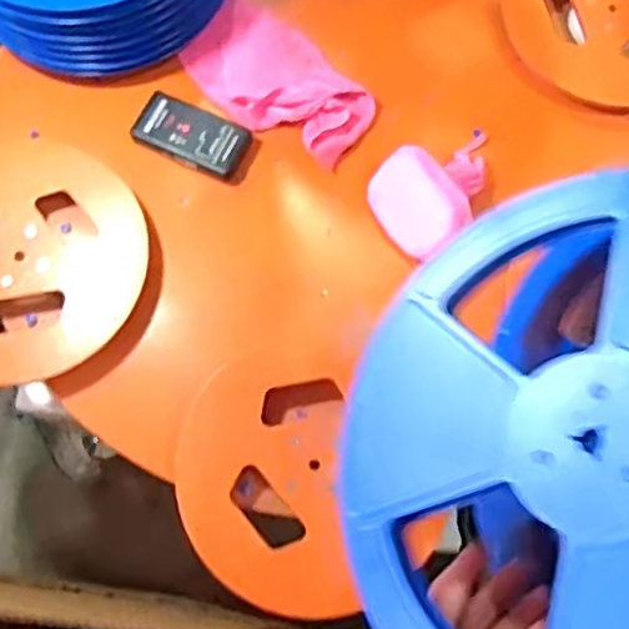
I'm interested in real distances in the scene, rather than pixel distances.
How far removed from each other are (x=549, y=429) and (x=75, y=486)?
102.4cm

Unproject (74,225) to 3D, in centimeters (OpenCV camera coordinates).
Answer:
(-26.9, -10.0, 83.0)

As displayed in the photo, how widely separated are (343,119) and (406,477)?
1.674ft

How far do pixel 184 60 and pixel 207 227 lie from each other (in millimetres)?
214

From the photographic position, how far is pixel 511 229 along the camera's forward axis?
0.502 meters

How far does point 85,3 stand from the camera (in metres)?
0.770

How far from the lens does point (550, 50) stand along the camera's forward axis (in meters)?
0.897

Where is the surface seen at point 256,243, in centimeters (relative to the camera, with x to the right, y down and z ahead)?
(-6.7, -8.2, 85.7)

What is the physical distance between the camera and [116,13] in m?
0.799

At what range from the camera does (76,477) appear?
1239 millimetres

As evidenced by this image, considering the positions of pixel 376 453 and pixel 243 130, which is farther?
pixel 243 130

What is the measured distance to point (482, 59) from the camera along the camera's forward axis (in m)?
0.968

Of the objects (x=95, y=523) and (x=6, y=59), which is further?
(x=95, y=523)

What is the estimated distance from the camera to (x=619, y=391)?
0.412 meters

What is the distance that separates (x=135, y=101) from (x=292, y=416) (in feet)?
1.356

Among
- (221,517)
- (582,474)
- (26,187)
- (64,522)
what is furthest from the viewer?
(64,522)

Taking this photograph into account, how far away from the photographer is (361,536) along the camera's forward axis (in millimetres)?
476

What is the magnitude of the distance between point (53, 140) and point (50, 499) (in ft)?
2.157

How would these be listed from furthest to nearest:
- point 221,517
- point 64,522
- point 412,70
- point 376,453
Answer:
point 64,522
point 412,70
point 221,517
point 376,453

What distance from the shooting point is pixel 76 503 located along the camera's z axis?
50.34 inches

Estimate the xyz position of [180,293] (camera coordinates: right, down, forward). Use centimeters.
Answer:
(-14.7, -2.3, 82.0)

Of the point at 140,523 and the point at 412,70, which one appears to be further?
the point at 140,523

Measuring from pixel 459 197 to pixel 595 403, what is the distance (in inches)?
15.87
